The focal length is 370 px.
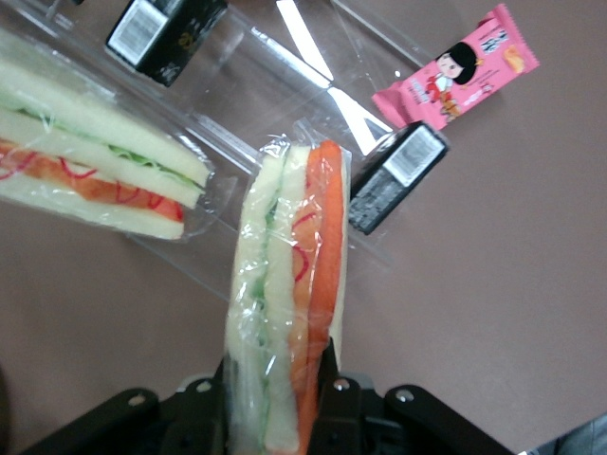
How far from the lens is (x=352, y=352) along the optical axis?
1.274ft

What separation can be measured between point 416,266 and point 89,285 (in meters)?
0.34

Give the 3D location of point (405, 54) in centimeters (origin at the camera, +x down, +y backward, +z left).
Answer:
(-16.6, -34.7, -9.3)

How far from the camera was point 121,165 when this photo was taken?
173 mm

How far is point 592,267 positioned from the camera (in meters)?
0.38

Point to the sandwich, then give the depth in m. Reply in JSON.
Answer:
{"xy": [289, 302], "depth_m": 0.136}

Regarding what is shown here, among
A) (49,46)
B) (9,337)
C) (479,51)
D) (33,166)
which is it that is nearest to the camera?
(33,166)

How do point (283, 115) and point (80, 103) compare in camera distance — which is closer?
point (80, 103)

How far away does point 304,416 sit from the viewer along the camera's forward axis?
0.12 m

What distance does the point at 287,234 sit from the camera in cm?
14.6

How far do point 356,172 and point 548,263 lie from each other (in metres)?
0.23

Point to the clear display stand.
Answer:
(285, 104)

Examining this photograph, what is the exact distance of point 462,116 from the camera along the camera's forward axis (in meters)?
0.36

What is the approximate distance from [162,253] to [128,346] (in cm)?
10.9

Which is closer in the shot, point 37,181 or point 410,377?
point 37,181

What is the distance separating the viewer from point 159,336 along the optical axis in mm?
384

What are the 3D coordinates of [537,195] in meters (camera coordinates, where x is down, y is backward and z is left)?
(-0.033, -0.368, -0.233)

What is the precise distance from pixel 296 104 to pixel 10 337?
1.257 ft

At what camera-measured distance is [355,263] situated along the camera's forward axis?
14.75 inches
